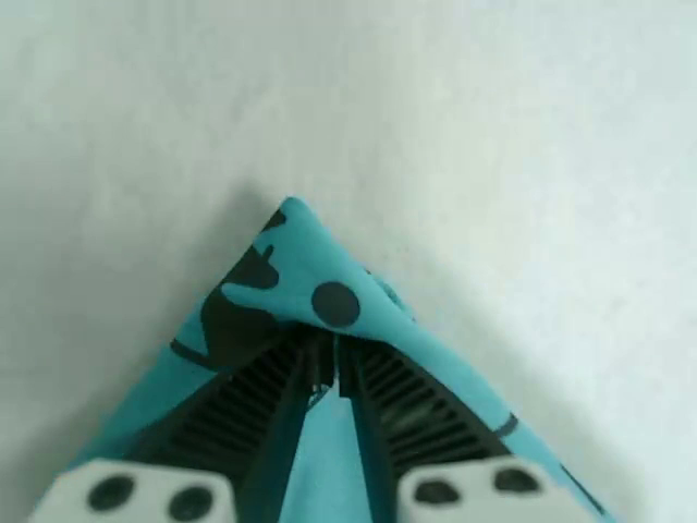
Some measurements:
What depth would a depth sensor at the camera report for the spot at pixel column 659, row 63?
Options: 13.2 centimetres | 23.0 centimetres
13.2 centimetres
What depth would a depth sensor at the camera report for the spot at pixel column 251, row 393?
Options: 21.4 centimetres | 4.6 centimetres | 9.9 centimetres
9.9 centimetres
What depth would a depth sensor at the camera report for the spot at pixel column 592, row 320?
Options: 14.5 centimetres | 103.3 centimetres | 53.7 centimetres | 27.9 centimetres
14.5 centimetres
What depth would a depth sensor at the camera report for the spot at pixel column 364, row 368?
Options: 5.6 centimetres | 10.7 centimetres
10.7 centimetres
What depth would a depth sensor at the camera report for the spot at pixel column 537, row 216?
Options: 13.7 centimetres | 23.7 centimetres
13.7 centimetres
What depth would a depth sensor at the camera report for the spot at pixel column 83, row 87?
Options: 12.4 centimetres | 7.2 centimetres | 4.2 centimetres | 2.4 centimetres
12.4 centimetres
